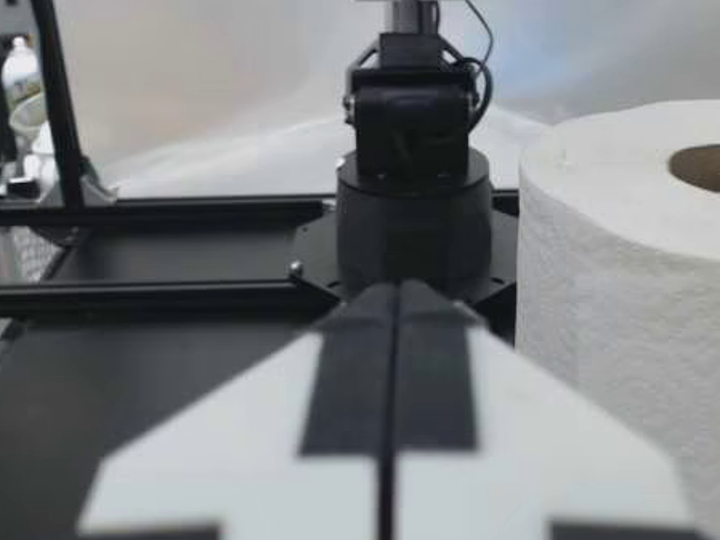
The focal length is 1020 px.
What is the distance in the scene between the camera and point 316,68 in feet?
3.314

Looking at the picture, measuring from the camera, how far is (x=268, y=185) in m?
1.058

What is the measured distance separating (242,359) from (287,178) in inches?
13.89

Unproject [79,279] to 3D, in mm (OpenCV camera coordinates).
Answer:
(-242, 8, 887)

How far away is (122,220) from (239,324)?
0.249 m

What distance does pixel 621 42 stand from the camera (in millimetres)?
974

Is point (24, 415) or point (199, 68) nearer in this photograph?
point (24, 415)

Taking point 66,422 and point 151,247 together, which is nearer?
point 66,422

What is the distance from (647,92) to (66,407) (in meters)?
0.619

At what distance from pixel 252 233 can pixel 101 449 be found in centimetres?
35.0

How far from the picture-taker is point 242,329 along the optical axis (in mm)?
784

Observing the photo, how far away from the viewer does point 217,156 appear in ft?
3.407

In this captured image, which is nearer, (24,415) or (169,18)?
(24,415)

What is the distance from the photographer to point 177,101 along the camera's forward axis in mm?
1005

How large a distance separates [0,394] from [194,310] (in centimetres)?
16.6

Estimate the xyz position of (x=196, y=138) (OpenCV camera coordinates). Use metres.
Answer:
(-0.162, -0.130, 1.026)

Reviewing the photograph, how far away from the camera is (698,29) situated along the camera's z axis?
3.104ft

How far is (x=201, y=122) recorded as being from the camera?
1.020m

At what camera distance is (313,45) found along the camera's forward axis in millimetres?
999

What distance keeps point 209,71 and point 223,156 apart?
0.089 m

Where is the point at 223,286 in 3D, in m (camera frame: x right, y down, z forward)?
(-0.109, 0.013, 0.818)
